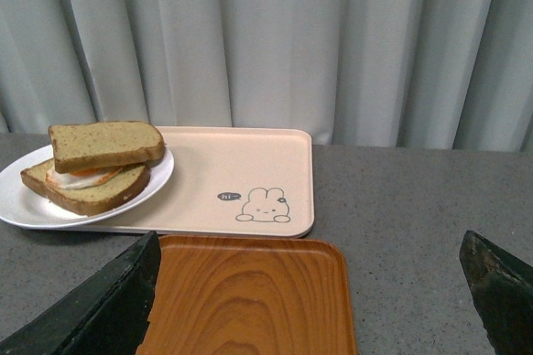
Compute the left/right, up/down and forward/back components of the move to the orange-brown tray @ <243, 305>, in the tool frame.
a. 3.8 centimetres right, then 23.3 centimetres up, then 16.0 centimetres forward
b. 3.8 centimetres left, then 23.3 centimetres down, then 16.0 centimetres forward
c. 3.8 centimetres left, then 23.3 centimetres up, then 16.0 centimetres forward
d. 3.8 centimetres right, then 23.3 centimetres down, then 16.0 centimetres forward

b

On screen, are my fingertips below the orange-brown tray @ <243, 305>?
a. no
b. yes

a

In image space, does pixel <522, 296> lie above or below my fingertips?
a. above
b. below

b

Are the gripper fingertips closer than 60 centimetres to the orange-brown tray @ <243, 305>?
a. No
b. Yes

b

